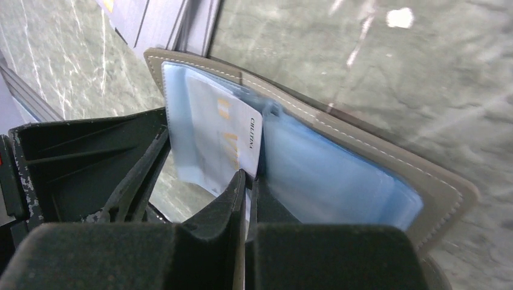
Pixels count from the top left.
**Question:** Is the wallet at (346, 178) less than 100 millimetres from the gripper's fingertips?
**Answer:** Yes

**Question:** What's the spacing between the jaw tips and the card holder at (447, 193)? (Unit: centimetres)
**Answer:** 9.2 centimetres

